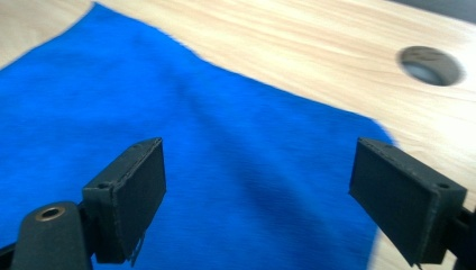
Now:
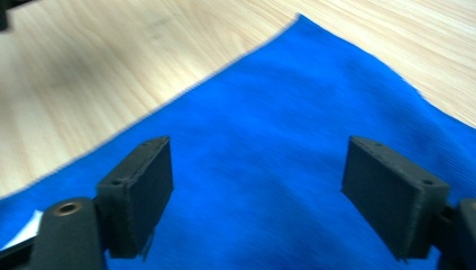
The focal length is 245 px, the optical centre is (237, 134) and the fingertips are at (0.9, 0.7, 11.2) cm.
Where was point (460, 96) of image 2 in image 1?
[232, 49]
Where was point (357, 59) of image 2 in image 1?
[145, 34]
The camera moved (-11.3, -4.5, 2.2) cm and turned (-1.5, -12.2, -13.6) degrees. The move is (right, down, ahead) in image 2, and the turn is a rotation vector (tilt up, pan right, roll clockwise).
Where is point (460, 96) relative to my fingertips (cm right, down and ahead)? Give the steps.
Match in image 1: (232, 49)
Lens distortion: small
With the camera's turn undone = (232, 49) rotated by (1.5, 12.2, 13.6) degrees = (306, 47)
Parallax in x = 306 - 460 = -154 px
Pixels from centre = 306 - 237 = 69 px
Depth = (focal length * move right - pixels from centre * move ahead) / parallax = (245 * (-11.3) - 69 * 2.2) / (-154) = (-2768.5 - 151.8) / (-154) = -2920.3 / (-154) = 19.0 cm
Right of the camera: about 17.5 cm
Down from the camera: about -3.0 cm
From the fingertips = (right, down, depth) - fingertips = (17.5, -3.0, 19.0) - (0.9, 0.7, 11.2) = (16.6, -3.7, 7.8) cm
Between the fingers? no
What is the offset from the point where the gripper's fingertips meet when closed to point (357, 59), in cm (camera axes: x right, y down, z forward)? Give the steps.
Match in image 1: (145, 34)
Lens distortion: small
With the camera's turn undone = (145, 34) rotated by (1.5, 12.2, 13.6) degrees = (225, 19)
Parallax in x = 225 - 357 = -132 px
Pixels from centre = 225 - 237 = -12 px
Depth = (focal length * move right - pixels from centre * move ahead) / parallax = (245 * (-11.3) - (-12) * 2.2) / (-132) = (-2768.5 - (-26.4)) / (-132) = -2742.1 / (-132) = 20.8 cm
Right of the camera: about 10.3 cm
Down from the camera: about -6.5 cm
From the fingertips = (right, down, depth) - fingertips = (10.3, -6.5, 20.8) - (0.9, 0.7, 11.2) = (9.4, -7.2, 9.6) cm
Between the fingers? no
